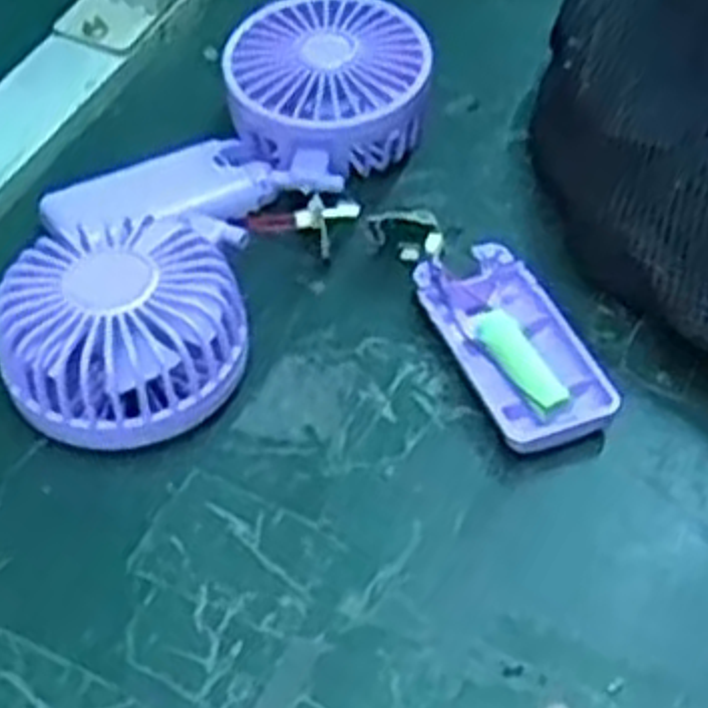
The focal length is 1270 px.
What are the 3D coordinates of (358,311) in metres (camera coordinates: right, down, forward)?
(0.002, -0.017, 0.504)

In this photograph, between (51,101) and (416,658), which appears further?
(51,101)

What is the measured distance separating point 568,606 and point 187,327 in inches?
6.29

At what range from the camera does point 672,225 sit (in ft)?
1.552

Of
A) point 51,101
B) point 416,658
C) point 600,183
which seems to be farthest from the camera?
point 51,101

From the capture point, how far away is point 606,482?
1.482 ft

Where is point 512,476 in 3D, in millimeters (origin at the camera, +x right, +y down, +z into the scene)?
(56, 44, 450)

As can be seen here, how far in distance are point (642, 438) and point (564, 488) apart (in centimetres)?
4.1

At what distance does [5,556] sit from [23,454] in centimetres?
4.2

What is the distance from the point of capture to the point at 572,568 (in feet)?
1.392

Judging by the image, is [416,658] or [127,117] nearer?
[416,658]

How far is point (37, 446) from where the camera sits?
45.9 cm

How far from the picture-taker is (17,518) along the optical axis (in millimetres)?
439

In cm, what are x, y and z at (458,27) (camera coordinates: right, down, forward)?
(5.3, -16.7, 64.7)

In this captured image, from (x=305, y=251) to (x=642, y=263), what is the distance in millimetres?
136

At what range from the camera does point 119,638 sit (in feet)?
1.340

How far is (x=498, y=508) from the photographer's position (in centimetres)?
44.1

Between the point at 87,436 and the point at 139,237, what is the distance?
7.7 centimetres

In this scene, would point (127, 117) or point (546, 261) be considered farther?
point (127, 117)

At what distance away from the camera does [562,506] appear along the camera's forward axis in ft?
1.451

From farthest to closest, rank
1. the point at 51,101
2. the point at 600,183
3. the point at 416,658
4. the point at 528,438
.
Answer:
1. the point at 51,101
2. the point at 600,183
3. the point at 528,438
4. the point at 416,658

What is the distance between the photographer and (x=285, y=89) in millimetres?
539

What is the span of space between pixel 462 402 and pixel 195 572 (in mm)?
118
